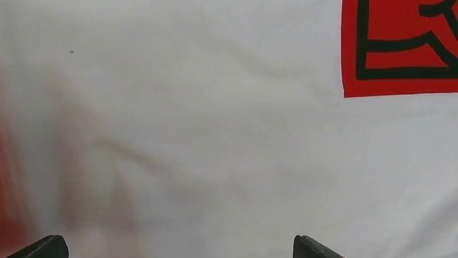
Please check if the fingers are aligned to the white cloth located at <158, 74> within 2.8 cm. (Y/N) Y
